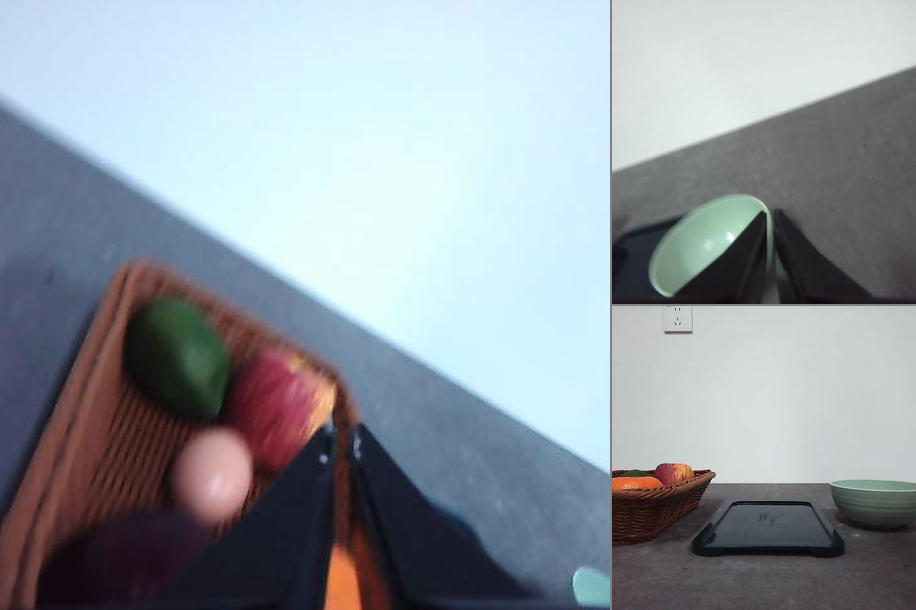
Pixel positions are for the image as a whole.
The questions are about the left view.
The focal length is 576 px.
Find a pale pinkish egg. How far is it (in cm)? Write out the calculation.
Location: (213, 471)
Edges: (180, 452), (245, 496)
Apparent size = √((245 − 180)² + (496 − 452)²) = 78 px
True size ≈ 4.3 cm
Depth = focal length × true size / apparent size = 576 × 4.3 / 78 = 31.8 cm
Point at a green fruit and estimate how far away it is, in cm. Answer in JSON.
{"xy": [177, 357], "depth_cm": 35.9}
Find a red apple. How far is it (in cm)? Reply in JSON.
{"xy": [271, 405], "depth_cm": 36.4}
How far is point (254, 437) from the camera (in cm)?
36.6
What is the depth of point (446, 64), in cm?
68.1
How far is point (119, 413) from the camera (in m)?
0.346
